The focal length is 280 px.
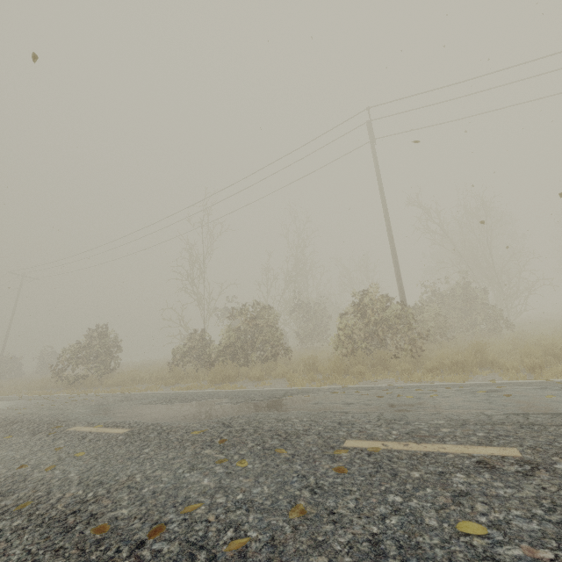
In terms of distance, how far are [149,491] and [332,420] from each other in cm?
230

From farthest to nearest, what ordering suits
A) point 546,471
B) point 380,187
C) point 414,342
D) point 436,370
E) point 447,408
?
point 380,187, point 414,342, point 436,370, point 447,408, point 546,471

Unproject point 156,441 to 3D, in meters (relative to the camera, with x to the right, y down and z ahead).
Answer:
(-1.67, 2.16, 3.79)

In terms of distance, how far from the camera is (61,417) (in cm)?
615

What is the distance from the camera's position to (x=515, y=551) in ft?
4.70

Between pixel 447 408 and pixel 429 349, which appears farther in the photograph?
pixel 429 349

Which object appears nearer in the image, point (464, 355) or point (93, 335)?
point (464, 355)

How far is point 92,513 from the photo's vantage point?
7.42 feet

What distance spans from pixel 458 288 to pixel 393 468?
15.7 m

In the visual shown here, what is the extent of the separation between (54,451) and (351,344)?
8.32 meters

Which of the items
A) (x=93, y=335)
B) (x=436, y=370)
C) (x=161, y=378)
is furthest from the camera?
(x=93, y=335)

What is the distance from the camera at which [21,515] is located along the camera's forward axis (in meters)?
2.36

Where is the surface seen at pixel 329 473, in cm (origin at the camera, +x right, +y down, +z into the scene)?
(42, 165, 241)

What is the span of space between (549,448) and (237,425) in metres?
3.43

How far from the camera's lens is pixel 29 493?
9.00 feet

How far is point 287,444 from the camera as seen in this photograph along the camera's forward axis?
313 cm

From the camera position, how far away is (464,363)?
7.39 m

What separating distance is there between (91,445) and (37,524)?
192 centimetres

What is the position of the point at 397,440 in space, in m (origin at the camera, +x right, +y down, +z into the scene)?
(1.21, 1.65, 2.91)

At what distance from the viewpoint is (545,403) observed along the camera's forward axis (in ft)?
11.7

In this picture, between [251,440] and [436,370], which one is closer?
[251,440]

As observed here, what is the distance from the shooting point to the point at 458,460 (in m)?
2.37

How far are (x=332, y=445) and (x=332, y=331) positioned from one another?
31.1 m
